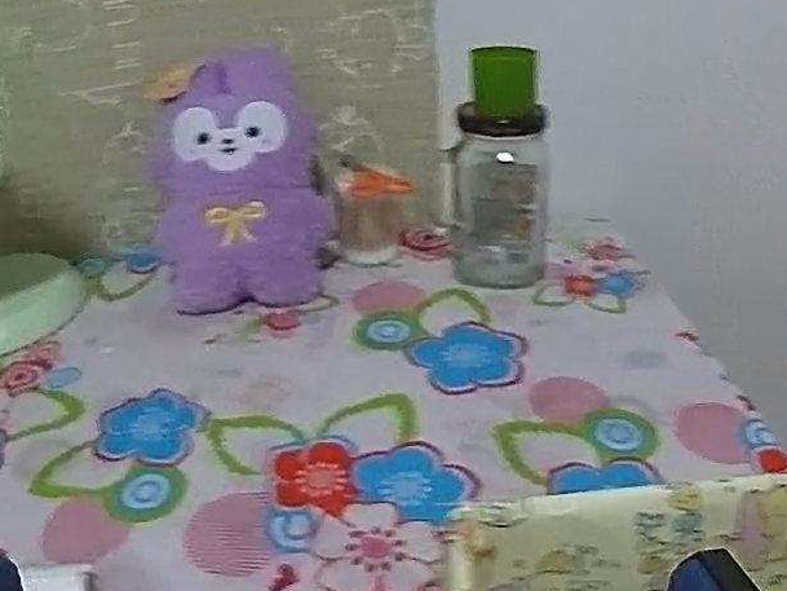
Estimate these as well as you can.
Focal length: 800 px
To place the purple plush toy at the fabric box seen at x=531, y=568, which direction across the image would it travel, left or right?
right
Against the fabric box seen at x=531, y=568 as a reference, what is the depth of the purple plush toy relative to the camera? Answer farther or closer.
farther
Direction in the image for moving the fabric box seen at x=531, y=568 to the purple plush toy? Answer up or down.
up
